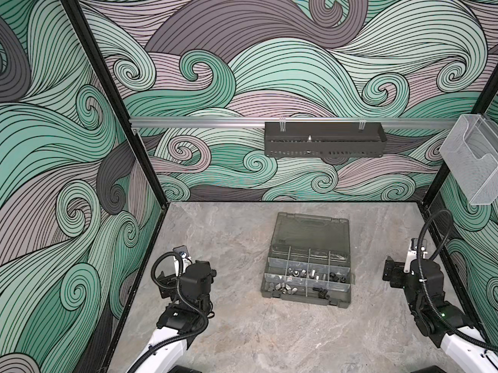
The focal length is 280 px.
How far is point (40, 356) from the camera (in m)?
0.65
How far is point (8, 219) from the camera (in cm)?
56.5
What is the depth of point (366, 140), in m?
0.97
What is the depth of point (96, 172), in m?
0.84
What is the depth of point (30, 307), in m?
0.62
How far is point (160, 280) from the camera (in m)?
0.70
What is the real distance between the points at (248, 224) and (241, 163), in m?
0.25
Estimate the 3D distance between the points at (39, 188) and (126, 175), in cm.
36.7
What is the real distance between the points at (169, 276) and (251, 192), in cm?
60.9
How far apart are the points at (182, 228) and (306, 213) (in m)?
0.53
